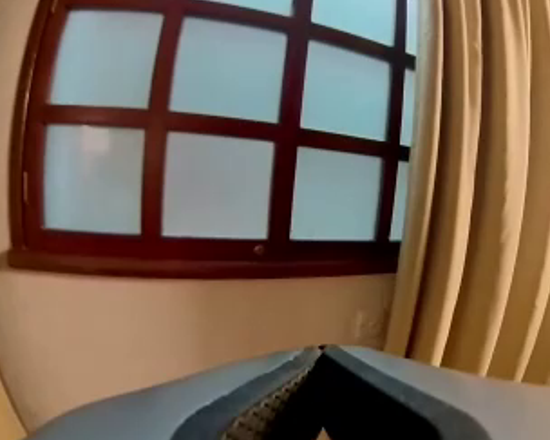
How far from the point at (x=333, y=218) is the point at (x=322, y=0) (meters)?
About 0.545 meters
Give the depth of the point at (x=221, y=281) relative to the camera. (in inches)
About 23.7 inches
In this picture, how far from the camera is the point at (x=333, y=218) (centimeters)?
About 65.2 centimeters
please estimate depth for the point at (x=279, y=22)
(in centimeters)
About 54.1 centimeters
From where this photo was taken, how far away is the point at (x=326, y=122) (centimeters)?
About 60.8 centimeters
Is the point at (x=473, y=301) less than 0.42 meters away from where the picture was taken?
No
